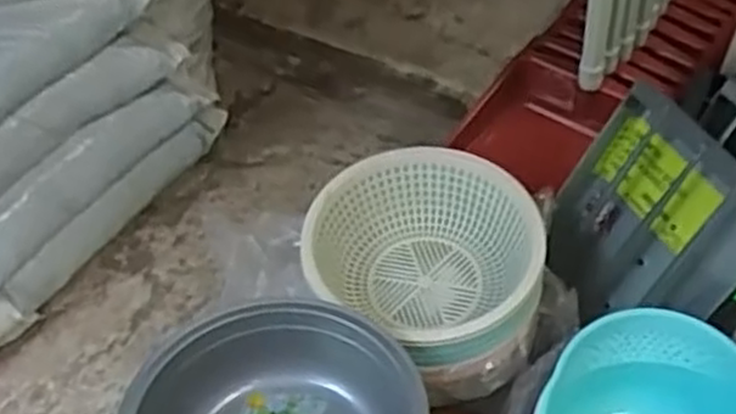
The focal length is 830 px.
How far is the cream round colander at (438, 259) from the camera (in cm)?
87.0
